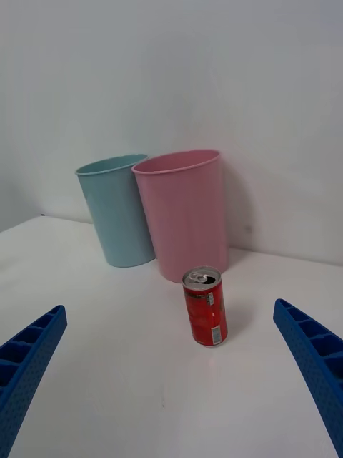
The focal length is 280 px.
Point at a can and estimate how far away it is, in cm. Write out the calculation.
Location: (204, 307)
Opposite edges: (200, 267), (209, 346)
Size in the image = sqrt((209 - 200)^2 + (346 - 267)^2) = 80 px
Actual size: about 11.2 cm
Depth = focal length * actual size / size in the image = 280 * 11.2 / 80 = 39.2 cm
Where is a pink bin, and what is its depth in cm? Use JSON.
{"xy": [184, 215], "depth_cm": 48.3}
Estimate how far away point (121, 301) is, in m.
0.525
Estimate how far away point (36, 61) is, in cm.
75.6
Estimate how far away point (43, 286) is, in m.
0.627
